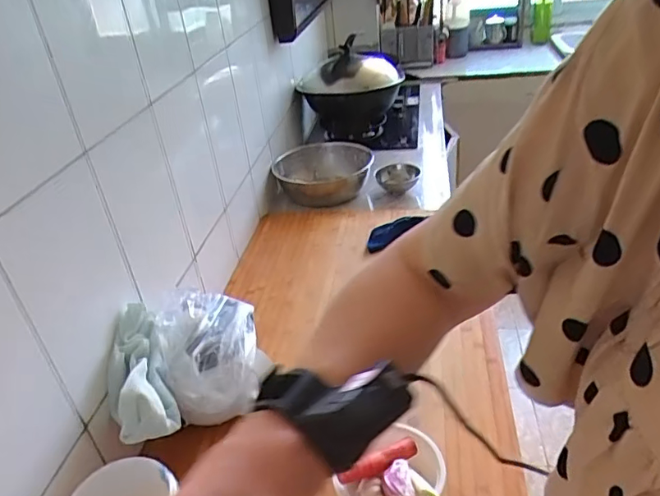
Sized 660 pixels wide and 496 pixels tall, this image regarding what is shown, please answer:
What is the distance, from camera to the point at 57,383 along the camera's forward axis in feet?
2.096

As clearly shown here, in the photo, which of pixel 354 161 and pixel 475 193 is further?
pixel 354 161

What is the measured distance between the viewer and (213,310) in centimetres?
84.7

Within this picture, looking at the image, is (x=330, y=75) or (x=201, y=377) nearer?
(x=201, y=377)

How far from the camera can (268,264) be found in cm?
122.3

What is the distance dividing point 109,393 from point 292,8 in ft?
5.551

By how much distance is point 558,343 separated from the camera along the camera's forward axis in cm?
33.2

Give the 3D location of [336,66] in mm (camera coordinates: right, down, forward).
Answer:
(27, -692, 2010)

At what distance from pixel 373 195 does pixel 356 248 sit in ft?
1.199

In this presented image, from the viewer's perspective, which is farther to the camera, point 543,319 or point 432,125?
point 432,125

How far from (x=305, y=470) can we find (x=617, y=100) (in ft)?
0.792

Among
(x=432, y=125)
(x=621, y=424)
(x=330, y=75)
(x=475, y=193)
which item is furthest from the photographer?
(x=432, y=125)

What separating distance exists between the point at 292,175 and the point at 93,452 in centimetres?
123.0

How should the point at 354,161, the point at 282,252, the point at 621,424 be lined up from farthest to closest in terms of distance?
the point at 354,161 → the point at 282,252 → the point at 621,424

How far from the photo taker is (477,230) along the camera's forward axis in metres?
0.327

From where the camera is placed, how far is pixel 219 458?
0.272 metres

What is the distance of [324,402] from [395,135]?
2.057m

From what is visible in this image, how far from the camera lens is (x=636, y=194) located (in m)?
0.253

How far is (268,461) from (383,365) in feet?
0.272

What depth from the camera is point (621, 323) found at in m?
0.300

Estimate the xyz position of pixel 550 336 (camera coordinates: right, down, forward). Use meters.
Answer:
(0.140, 0.056, 0.335)

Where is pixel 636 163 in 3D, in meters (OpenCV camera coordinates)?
(0.144, -0.040, 0.248)

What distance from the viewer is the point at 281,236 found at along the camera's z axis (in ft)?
4.372
